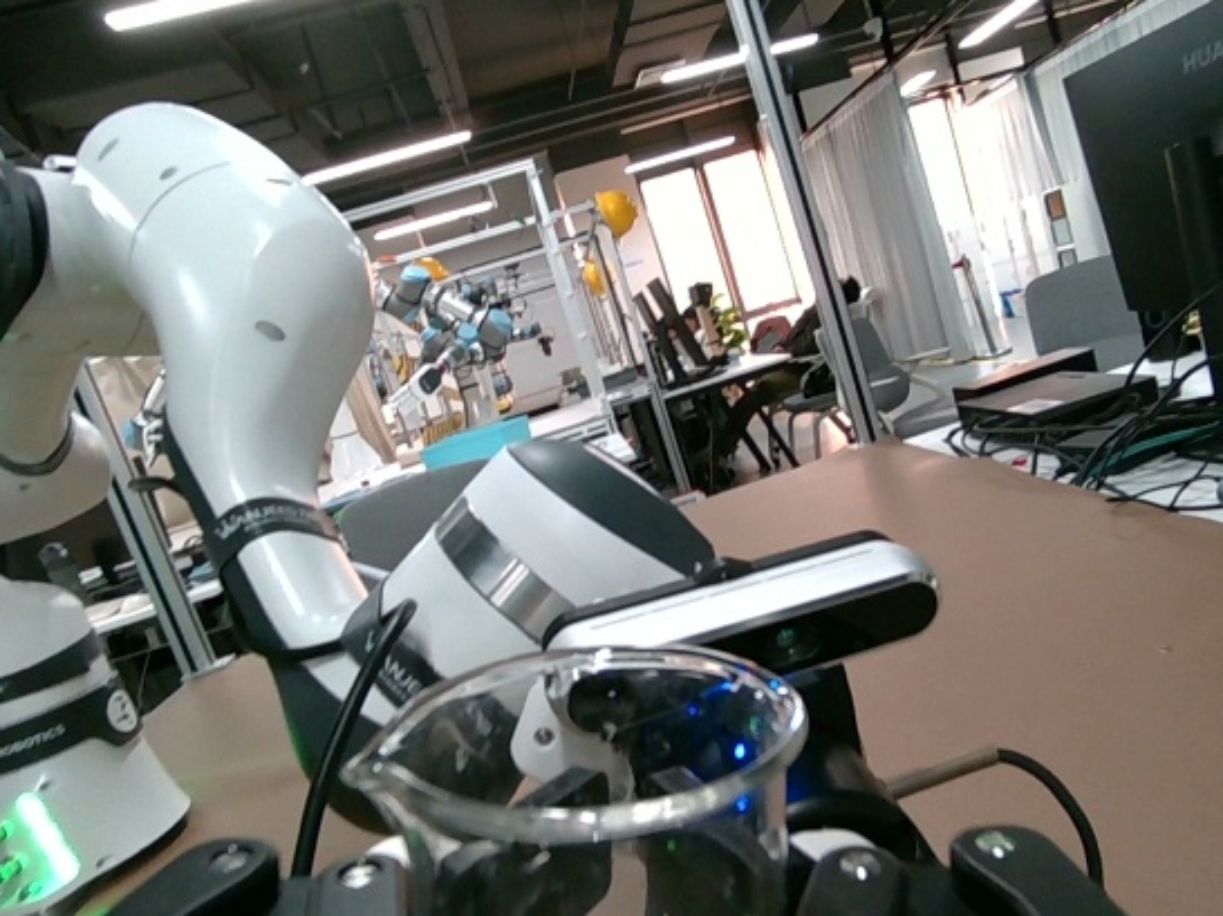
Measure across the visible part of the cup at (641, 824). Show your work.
Physical size ≈ 4.9 cm
Opposite edges: (393, 824), (782, 824)
Size in the image = 782 - 393 = 389 px
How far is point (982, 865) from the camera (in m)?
0.099
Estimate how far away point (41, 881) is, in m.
0.681
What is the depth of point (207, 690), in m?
1.236
